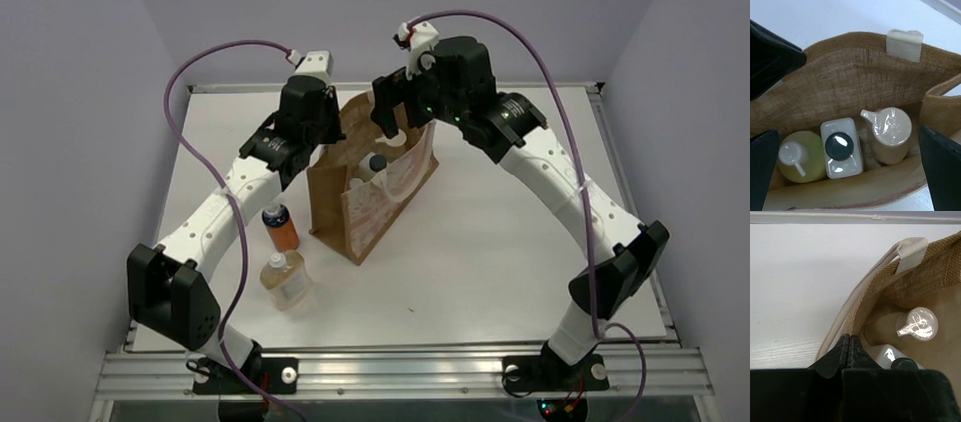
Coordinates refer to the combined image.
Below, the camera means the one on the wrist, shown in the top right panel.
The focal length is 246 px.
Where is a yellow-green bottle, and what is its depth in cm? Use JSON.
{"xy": [801, 158], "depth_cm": 30.7}
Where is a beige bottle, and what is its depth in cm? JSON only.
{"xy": [890, 130], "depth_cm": 28.9}
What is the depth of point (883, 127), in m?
0.29
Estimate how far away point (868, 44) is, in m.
0.27
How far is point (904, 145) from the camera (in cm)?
29.8
